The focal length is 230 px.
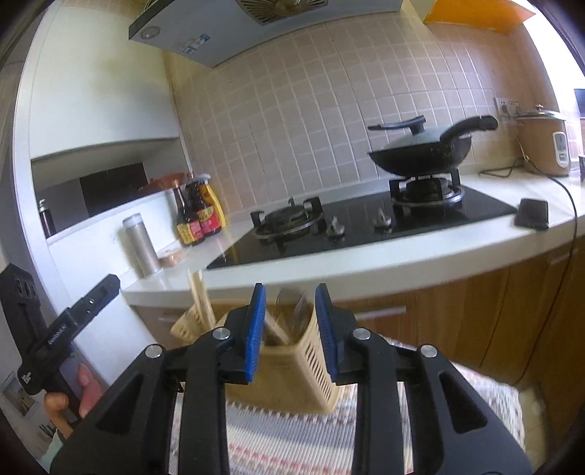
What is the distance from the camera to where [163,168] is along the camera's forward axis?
3.319 ft

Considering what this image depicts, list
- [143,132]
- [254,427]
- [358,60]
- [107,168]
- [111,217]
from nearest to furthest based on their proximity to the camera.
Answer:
[254,427] < [111,217] < [358,60] < [143,132] < [107,168]

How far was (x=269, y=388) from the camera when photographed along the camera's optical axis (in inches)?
8.53

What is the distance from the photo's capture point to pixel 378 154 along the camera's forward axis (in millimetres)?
497

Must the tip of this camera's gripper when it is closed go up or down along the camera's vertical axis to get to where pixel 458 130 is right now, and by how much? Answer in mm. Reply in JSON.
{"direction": "up", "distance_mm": 218}

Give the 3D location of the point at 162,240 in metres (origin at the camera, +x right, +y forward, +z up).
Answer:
(-0.503, 0.775, -0.013)

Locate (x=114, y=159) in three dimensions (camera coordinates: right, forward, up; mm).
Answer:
(-809, 745, 358)

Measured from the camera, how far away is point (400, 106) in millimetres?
680

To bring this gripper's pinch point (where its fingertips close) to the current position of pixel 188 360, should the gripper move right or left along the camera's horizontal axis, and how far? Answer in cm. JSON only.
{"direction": "left", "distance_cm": 3.7}

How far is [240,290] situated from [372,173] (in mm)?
680

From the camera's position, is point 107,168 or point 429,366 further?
point 107,168

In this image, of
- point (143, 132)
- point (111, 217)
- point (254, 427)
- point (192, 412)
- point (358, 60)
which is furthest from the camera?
point (143, 132)

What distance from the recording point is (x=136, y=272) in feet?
2.035

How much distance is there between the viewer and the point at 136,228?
56.6cm

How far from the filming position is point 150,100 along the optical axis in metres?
0.737

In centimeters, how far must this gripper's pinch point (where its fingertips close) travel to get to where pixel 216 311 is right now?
20.2

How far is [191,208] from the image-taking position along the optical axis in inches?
33.21

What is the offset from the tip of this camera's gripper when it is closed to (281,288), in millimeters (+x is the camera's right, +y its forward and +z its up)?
(-18, 236, -47)

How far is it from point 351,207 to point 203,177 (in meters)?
0.646

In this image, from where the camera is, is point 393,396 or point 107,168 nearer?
point 393,396

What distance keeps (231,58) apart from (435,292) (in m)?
1.123

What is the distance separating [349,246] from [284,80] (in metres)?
0.750

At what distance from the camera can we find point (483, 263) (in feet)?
0.848

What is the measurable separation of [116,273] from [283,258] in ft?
1.850

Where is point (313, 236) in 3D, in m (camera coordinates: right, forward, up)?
(0.050, 0.518, 0.004)

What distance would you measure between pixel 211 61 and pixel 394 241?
1017 millimetres

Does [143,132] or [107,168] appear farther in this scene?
[107,168]
